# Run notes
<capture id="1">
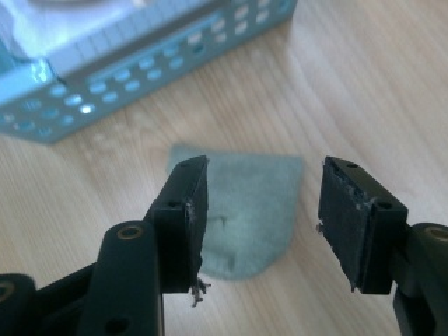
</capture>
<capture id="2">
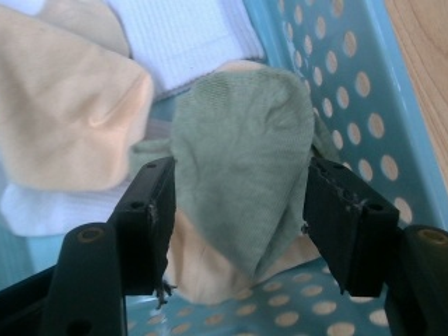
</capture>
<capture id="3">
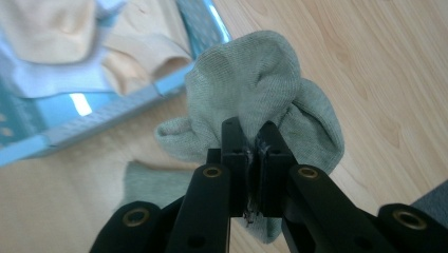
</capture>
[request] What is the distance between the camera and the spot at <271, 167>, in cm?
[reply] 7.8
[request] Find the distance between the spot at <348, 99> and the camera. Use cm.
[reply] 26.4
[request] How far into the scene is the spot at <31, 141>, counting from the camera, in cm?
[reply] 14.7
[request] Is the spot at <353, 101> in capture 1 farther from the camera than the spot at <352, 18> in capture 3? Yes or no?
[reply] No
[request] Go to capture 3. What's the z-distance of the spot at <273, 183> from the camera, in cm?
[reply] 7.9
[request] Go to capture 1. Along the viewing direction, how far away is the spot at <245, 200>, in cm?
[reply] 18.6
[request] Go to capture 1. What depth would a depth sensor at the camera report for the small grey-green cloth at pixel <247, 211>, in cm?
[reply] 18.5
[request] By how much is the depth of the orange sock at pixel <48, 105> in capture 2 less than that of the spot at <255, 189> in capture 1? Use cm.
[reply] 3.9
